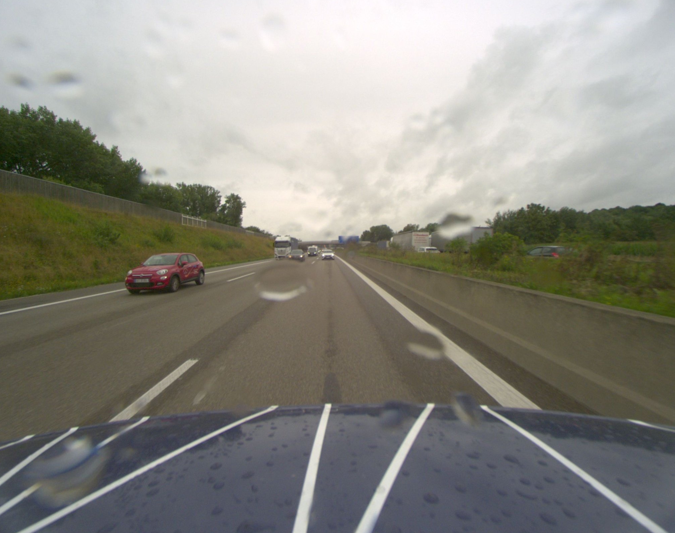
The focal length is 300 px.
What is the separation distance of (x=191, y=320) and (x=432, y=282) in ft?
19.7

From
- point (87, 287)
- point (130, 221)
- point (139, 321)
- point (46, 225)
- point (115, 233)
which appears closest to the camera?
point (139, 321)

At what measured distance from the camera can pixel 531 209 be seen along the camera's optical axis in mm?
75925

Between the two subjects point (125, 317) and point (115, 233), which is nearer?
point (125, 317)

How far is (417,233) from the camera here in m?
43.7

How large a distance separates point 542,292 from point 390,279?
7.19 m

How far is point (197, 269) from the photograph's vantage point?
1415cm

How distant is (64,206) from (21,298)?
1854 centimetres

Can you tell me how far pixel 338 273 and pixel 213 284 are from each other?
7726mm

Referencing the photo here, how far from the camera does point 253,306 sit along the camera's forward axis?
9172 mm

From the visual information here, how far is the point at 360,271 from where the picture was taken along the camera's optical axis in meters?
20.4

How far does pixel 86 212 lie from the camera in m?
28.4

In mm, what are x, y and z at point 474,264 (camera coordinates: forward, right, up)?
(8719, 3844, 73)

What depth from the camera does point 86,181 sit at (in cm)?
5104

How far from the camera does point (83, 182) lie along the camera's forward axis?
5083cm

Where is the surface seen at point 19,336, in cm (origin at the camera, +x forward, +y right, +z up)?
(648, -694, -151)

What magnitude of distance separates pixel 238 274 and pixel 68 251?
11.4 meters

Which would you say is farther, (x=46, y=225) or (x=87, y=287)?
(x=46, y=225)

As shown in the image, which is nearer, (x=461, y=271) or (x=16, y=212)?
(x=461, y=271)

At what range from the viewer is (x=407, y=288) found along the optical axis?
31.0ft

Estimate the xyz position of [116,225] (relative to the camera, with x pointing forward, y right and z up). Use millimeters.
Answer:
(30245, -22689, 4173)

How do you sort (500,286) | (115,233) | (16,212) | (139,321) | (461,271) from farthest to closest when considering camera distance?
(115,233) > (16,212) > (461,271) > (139,321) > (500,286)

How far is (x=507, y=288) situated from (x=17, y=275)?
72.2ft
